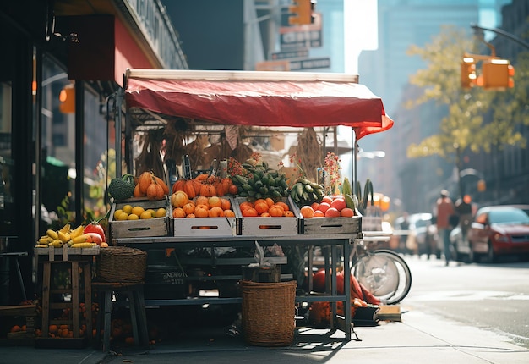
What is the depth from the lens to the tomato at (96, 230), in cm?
928.9
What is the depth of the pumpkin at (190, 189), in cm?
1001.6
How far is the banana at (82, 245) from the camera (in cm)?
884.4
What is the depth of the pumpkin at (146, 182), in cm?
999.2
